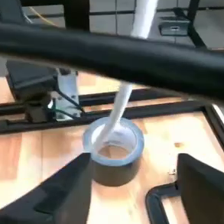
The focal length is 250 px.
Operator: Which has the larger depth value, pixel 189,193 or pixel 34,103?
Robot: pixel 34,103
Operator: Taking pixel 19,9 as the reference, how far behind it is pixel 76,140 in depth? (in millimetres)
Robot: 115 millimetres
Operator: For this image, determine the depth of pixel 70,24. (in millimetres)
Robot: 793 millimetres
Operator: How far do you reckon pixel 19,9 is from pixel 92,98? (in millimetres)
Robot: 245 millimetres
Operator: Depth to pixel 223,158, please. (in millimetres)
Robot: 483 millimetres
